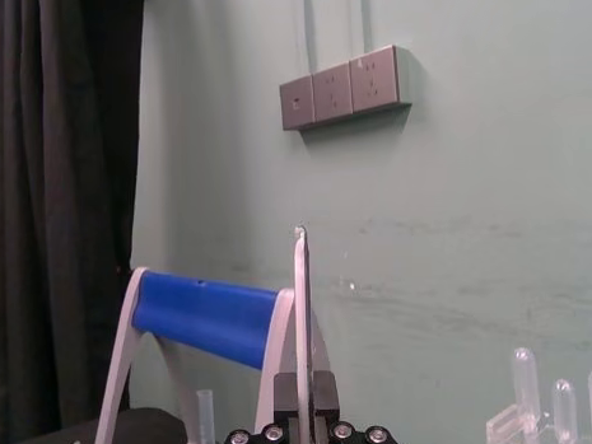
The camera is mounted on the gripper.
In this photo, of the surface at (49, 409) and the surface at (397, 302), the more distant one is the surface at (49, 409).
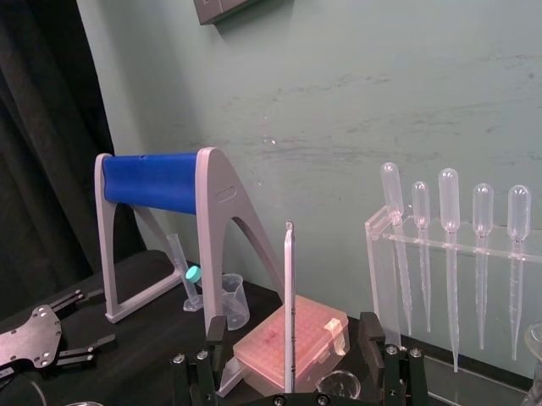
In this photo, of the surface at (500, 30) and the surface at (324, 380), the more distant one is the surface at (500, 30).
